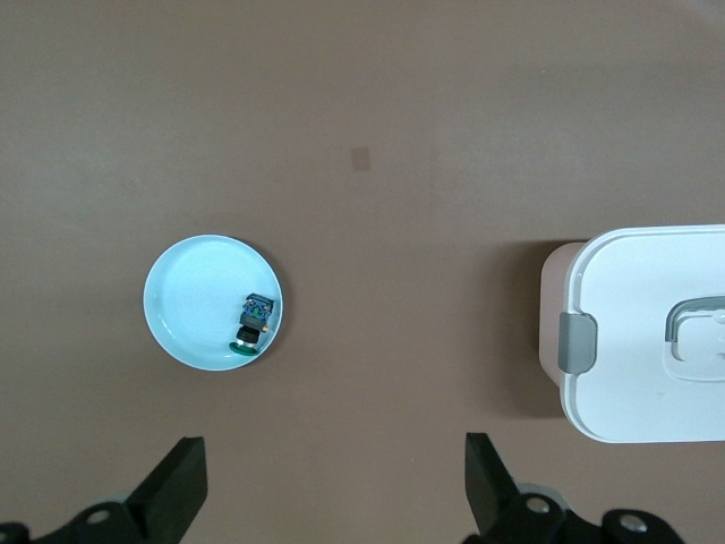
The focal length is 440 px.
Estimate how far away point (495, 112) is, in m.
0.57
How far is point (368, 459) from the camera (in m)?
0.63
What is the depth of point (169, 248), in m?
0.57
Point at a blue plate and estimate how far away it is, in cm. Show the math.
Pixel: (202, 278)
Endpoints: (144, 302), (282, 302)
Apparent span = 282 - 144 = 138 px
Actual span: about 18.5 cm
Distance from the camera = focal length * actual span / apparent span = 440 * 18.5 / 138 = 59.0 cm
